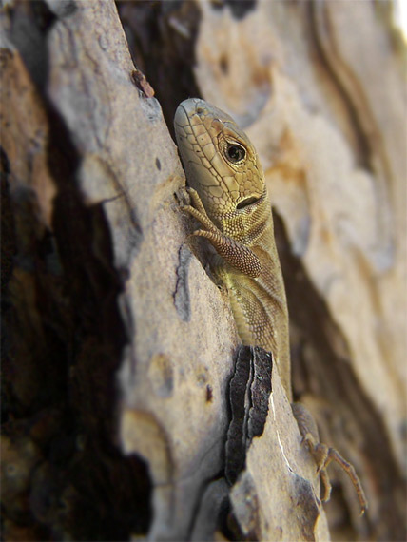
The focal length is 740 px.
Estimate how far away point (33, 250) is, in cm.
8.4
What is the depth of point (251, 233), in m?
0.111
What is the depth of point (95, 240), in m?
0.079
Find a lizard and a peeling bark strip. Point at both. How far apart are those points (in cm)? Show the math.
Lizard: pixel (245, 249), depth ≈ 10.4 cm
Peeling bark strip: pixel (247, 405), depth ≈ 8.7 cm
Offset in the image plane ≈ 1.9 cm
Depth offset = 10.4 - 8.7 = 1.7 cm
Straight-line distance = sqrt(offset in the image plane^2 + depth offset^2) = sqrt(1.9^2 + 1.7^2) = 2.5 cm
